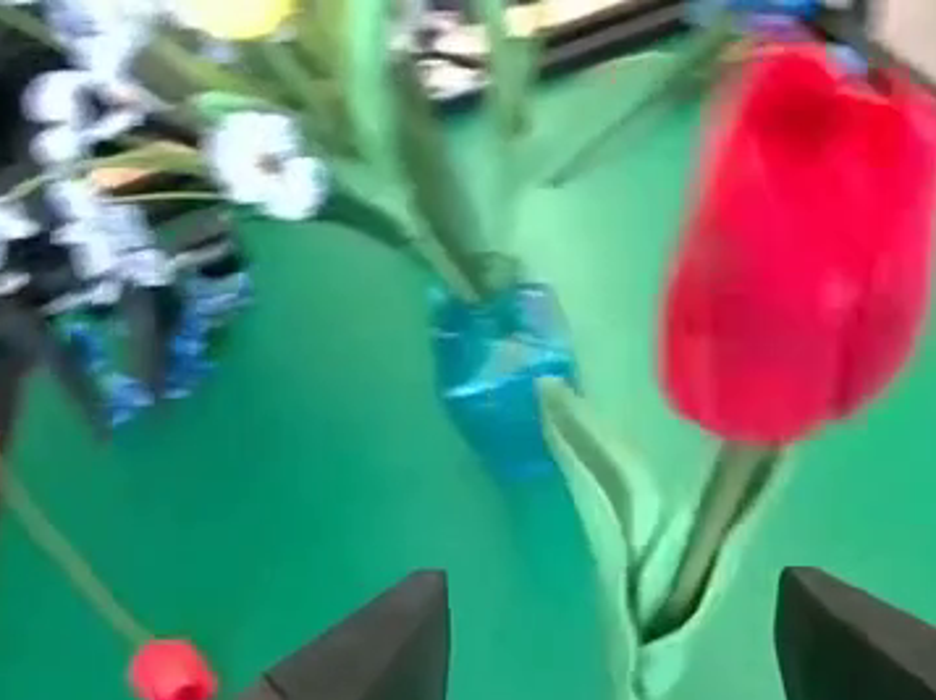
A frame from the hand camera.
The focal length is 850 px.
Input: Quick sanity check: is the blossom seen at column 273, row 179 closer than 400 mm to the end effector tips?
Output: Yes
